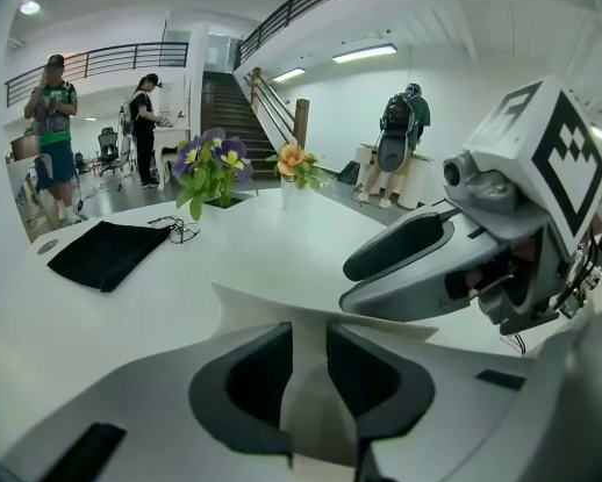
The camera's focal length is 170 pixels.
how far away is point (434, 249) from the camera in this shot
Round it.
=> Roughly 9 centimeters.
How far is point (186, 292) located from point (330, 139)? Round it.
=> approx 381 centimeters
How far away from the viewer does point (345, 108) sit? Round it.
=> The depth is 277 centimeters.
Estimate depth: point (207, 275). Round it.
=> I'd estimate 20 centimeters.
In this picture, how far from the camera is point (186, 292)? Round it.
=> It's roughly 18 centimeters from the lens.
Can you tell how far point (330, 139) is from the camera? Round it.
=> Maybe 325 centimeters.
